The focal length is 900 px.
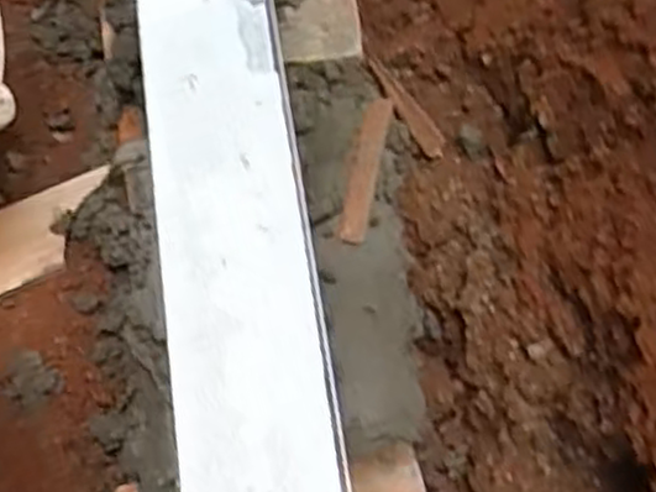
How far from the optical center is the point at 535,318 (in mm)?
621

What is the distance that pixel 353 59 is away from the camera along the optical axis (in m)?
0.786

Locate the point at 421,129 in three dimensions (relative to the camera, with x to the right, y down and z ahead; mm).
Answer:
(74, -94, 742)

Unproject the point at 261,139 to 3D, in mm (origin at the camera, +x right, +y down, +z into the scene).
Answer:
(-36, -57, 478)

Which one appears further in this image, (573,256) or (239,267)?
(573,256)

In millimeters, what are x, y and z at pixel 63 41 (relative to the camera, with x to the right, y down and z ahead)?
(-247, -192, 819)

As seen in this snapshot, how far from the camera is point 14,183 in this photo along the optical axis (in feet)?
2.539

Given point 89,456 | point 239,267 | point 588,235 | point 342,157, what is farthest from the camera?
point 342,157

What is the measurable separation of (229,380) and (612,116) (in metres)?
0.292

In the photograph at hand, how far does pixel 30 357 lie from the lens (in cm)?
66.0

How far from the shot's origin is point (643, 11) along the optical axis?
1.818ft

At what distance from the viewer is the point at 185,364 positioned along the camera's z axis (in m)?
0.424

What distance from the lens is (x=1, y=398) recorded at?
0.664 meters

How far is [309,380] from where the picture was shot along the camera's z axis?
430mm

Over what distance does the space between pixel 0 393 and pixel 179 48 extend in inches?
12.83

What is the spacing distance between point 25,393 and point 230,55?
12.69 inches

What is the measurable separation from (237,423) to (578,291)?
0.838 feet

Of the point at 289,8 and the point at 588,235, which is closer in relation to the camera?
the point at 588,235

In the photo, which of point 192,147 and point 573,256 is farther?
point 573,256

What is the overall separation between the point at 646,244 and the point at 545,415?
0.567ft

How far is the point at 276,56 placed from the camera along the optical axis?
19.83 inches

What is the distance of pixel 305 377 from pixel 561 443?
11.06 inches

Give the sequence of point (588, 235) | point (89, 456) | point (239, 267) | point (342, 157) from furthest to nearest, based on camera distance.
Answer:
point (342, 157), point (89, 456), point (588, 235), point (239, 267)
